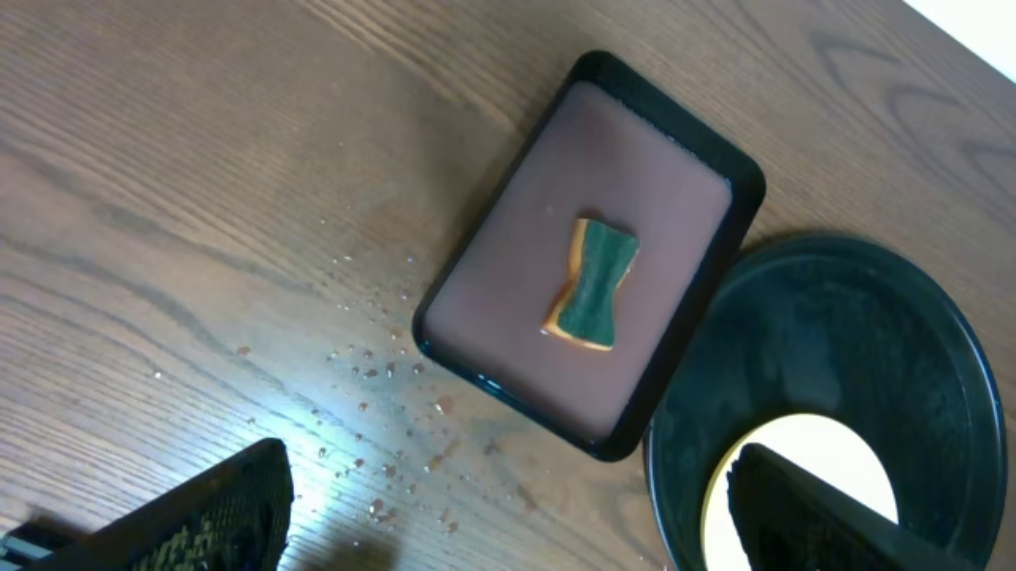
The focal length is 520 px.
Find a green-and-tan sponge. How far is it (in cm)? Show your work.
Location: (605, 248)
Edges: (576, 342), (611, 229)
Size in the image = sqrt((611 - 576)^2 + (342 - 229)^2) = 118 px
Physical size ≈ 9.0 cm
Distance from the camera = focal length * physical size / size in the image = 520 * 9.0 / 118 = 39.7 cm
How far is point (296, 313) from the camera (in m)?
0.366
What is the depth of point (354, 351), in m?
0.372
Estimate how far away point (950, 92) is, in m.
0.524
